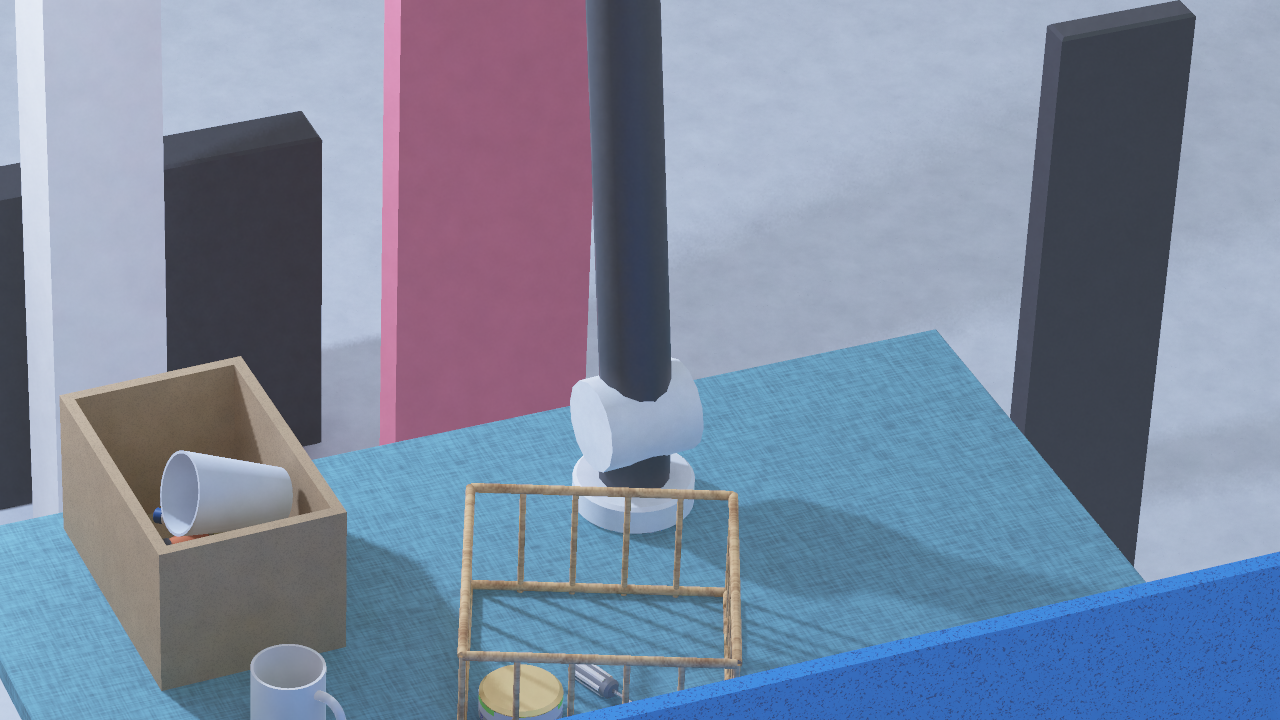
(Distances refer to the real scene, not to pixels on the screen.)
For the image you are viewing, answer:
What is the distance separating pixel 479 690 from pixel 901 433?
68.7cm

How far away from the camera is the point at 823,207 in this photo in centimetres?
755.9

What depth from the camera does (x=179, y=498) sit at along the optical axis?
5.232 m

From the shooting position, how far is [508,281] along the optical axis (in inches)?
254.39

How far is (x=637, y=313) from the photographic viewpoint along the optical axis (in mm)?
5324

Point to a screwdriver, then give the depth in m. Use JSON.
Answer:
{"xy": [597, 680], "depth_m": 5.189}

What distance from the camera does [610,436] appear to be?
5358 mm

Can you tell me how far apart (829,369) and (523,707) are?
2.451 ft

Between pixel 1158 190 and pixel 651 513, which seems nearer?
pixel 651 513

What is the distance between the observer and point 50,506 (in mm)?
6678

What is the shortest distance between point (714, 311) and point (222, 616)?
2.245 metres

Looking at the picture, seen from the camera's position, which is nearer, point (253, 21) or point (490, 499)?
point (490, 499)

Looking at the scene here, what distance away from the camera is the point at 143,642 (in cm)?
520.3

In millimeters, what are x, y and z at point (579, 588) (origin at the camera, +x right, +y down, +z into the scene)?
(-63, 237, 5333)

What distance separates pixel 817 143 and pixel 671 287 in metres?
0.463

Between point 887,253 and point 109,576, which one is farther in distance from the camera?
point 887,253

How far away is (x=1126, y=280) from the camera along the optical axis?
20.812 feet

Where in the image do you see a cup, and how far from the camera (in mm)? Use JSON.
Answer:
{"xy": [221, 494], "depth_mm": 5169}

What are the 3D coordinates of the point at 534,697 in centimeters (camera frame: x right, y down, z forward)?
(-10.6, 33.8, 513.6)
